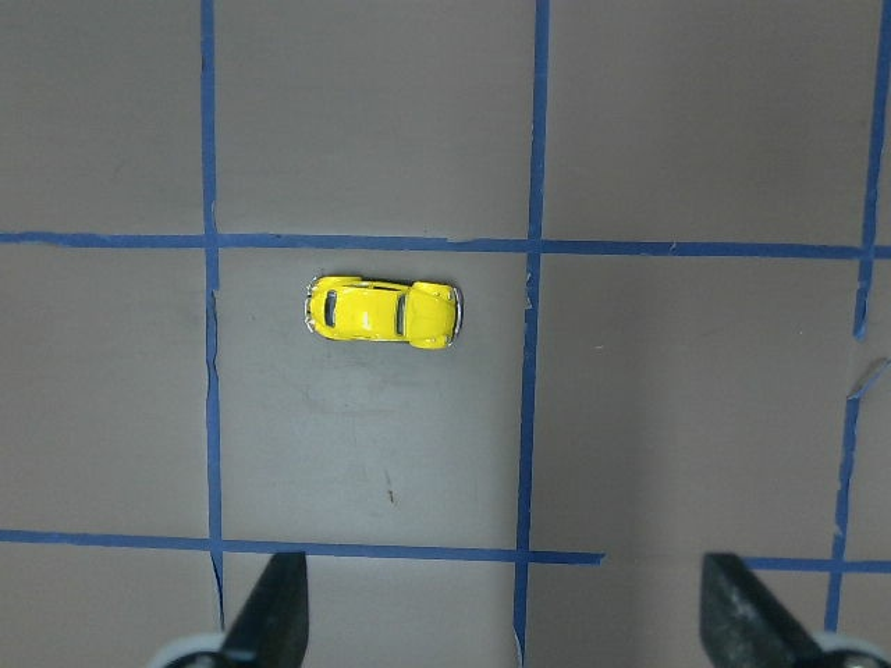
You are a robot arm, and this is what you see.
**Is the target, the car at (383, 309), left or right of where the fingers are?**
Left.

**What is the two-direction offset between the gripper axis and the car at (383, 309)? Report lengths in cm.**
6.0 cm to the left / 4.3 cm up.

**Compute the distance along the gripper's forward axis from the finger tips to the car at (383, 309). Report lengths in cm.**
29.3 cm.

